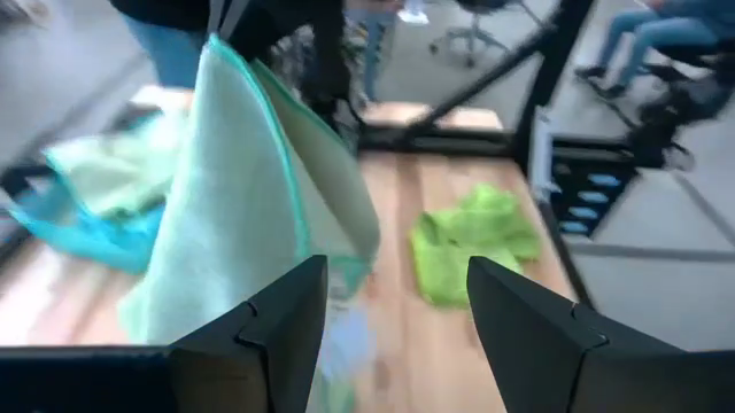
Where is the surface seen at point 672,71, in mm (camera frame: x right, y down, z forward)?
(2212, -1012, 2692)

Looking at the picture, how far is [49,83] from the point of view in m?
2.624

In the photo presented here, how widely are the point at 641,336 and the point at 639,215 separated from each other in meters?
2.316

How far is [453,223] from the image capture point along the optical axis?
0.520 m

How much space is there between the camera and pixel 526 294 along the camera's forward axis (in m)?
0.080

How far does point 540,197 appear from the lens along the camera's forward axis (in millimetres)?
615

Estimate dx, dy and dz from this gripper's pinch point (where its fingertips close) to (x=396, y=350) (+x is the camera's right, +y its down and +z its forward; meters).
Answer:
(0.020, 0.138, 0.305)

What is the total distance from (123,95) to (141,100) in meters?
2.275

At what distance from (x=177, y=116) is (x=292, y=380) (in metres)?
0.587

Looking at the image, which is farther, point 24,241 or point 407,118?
point 407,118

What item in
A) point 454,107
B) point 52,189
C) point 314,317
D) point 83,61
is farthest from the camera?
point 83,61

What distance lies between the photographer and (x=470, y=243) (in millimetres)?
517

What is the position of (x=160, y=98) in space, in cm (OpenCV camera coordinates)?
(-43.5, -23.3, 76.7)

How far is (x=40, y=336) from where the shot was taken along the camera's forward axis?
401 mm

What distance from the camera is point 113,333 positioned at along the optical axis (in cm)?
40.8

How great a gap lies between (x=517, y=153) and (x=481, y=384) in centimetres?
43.3

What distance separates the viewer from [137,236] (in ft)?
1.465

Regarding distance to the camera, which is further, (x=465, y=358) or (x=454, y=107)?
(x=454, y=107)

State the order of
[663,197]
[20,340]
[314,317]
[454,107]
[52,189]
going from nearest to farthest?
[314,317] < [20,340] < [52,189] < [454,107] < [663,197]

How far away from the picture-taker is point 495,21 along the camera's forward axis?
12.481 ft

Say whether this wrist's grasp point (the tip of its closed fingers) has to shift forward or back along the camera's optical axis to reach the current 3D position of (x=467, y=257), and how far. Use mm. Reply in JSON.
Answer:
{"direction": "forward", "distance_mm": 395}

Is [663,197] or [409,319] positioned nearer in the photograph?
[409,319]

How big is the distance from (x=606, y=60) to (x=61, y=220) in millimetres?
3439

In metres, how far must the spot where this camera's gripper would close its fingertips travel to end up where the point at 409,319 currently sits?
0.353

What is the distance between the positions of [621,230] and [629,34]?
1.751 meters

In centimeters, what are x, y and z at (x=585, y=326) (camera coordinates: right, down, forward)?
(3.8, 2.1, 6.6)

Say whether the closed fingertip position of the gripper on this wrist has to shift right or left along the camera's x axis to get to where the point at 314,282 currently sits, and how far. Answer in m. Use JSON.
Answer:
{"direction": "left", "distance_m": 0.023}
